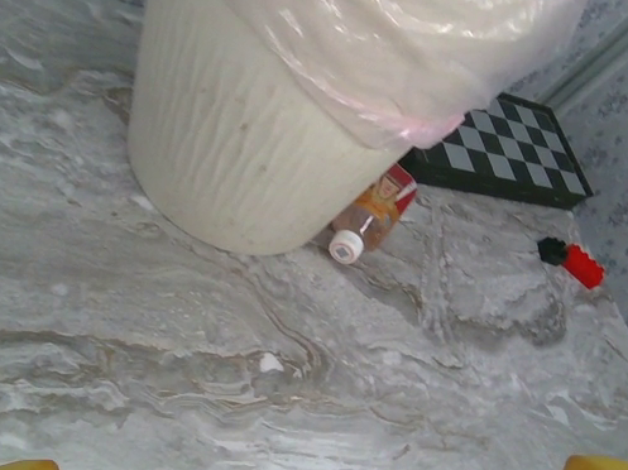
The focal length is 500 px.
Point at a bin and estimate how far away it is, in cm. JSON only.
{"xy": [238, 157], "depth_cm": 35.0}
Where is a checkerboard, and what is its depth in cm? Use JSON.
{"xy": [511, 153], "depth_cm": 70.0}
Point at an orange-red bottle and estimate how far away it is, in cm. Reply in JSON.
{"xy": [369, 217], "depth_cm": 49.1}
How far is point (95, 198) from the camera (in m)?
0.425
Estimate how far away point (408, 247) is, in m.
0.579
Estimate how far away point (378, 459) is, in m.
0.441
